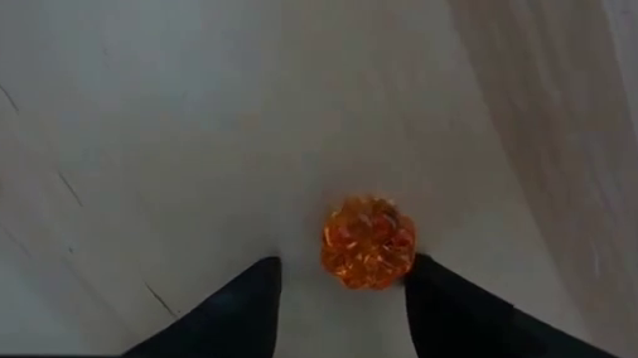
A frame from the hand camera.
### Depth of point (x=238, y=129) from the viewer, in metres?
It's roughly 0.092 metres from the lens.

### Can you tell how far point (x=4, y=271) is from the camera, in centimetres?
10.1 centimetres or so.

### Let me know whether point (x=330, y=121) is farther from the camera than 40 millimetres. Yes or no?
yes

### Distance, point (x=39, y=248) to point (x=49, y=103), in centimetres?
Somewhere around 3.8 centimetres.

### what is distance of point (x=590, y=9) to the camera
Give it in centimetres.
It's 8.6 centimetres away.

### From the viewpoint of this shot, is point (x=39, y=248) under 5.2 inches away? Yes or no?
yes

